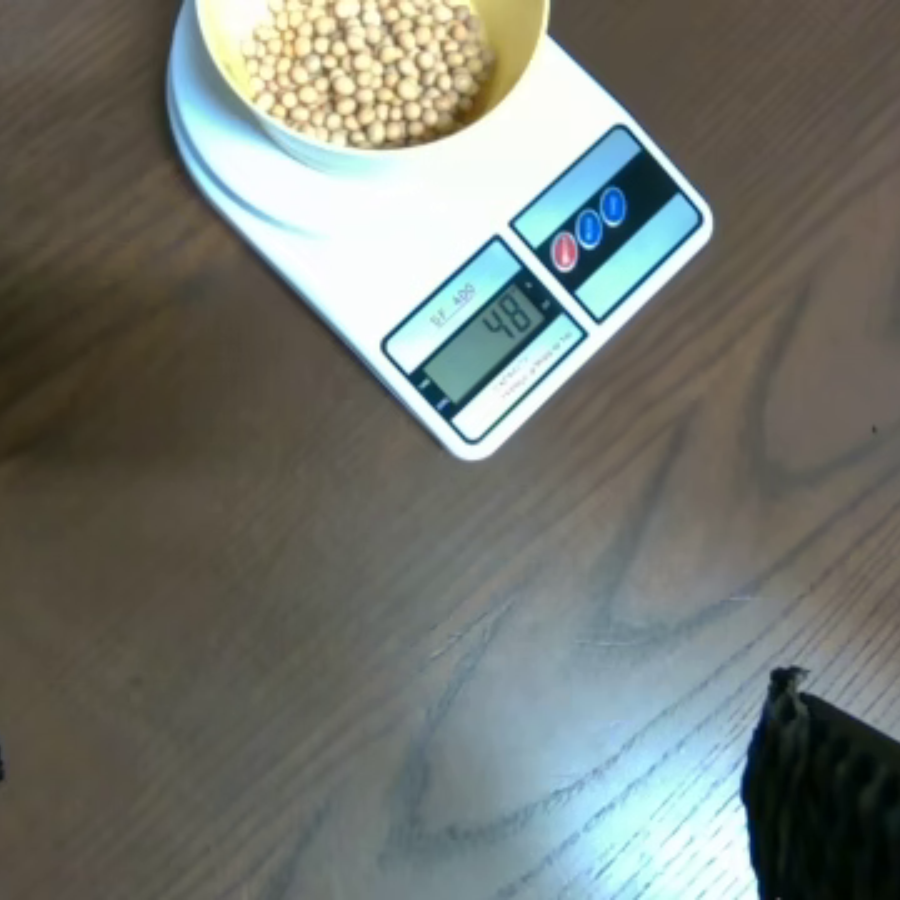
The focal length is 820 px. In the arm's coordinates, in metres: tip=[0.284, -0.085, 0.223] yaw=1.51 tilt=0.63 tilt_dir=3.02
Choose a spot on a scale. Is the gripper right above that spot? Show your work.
Scale: pixel (533, 316)
Spot straight below the gripper: (349, 634)
Error right in the picture ≈ 0.072 m
Error up in the picture ≈ 0.128 m
Picture right, in the arm's axes = (cos(yaw), sin(yaw)) = (cos(1.51), sin(1.51)) = (0.061, 0.998)
Picture up, in the arm's axes = (-sin(yaw), cos(yaw)) = (-0.998, 0.061)
Move = error right * picture right + error up * picture up = 0.072 * (0.061, 0.998) + 0.128 * (-0.998, 0.061) = (-0.123, 0.080) m
Target = tip + move = (0.284, -0.085) + (-0.123, 0.080) = (0.161, -0.005) m
Length of the move = sqrt((-0.123)^2 + 0.080^2) = 0.147 m
Lined up (within 0.02 m)? 0.147 >= 0.02, so no
